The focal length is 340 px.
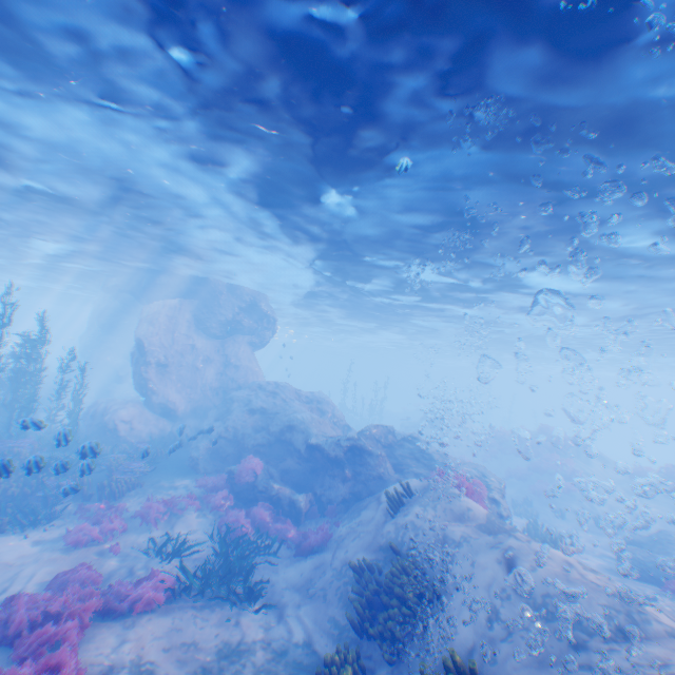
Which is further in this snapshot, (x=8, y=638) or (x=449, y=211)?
(x=449, y=211)

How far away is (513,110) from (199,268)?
21085 mm

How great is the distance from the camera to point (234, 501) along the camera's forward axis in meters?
14.1

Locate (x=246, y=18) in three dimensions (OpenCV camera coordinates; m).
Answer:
(-1.69, -5.91, 6.25)

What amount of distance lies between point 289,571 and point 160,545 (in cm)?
452

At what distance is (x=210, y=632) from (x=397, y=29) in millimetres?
13294

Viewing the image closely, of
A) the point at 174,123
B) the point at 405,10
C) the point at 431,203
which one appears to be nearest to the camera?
the point at 405,10

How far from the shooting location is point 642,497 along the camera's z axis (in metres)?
22.2

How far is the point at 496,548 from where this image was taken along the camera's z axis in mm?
7996

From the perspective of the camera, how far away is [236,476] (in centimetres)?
1491

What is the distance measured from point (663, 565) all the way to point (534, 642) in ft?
35.9

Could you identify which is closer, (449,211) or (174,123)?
(174,123)

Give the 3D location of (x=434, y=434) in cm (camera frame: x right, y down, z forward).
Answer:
(921, 921, 3222)

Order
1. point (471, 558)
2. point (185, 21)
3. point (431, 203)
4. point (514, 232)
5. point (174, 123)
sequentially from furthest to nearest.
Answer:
point (514, 232), point (431, 203), point (174, 123), point (471, 558), point (185, 21)

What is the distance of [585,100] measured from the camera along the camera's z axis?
23.1 feet

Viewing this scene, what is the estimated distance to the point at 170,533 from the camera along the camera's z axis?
37.7ft

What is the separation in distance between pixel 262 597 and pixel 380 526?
3955 millimetres

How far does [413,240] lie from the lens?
14852 mm

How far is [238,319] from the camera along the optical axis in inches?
1023

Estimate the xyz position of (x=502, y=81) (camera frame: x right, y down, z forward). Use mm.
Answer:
(3355, -5198, 6859)

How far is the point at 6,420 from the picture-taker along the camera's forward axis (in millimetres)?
17875

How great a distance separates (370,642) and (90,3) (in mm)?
14327

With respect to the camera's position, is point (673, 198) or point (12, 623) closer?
point (12, 623)
